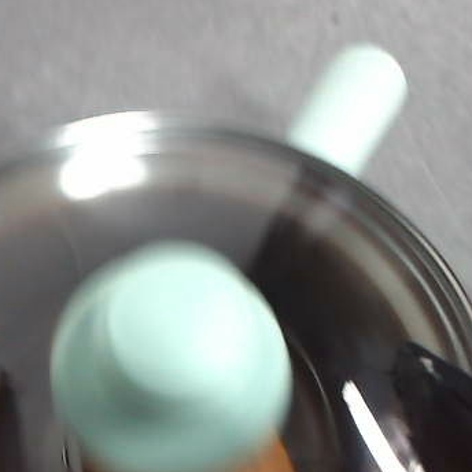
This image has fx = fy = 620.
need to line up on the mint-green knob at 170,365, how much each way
0.5 centimetres to the left and 0.9 centimetres up

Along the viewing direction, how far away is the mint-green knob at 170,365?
10.8 centimetres

